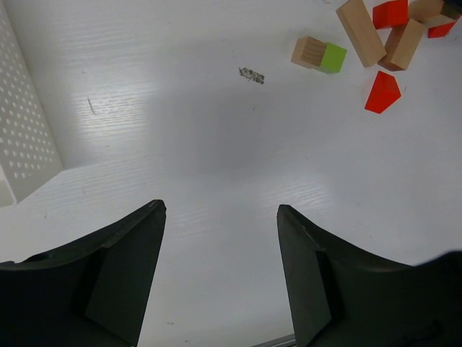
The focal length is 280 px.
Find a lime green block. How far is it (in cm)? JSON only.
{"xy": [334, 54], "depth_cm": 30.4}
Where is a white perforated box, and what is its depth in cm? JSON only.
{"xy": [29, 157], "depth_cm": 23.9}
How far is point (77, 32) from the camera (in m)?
0.270
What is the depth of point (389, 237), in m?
0.424
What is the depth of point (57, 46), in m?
0.270
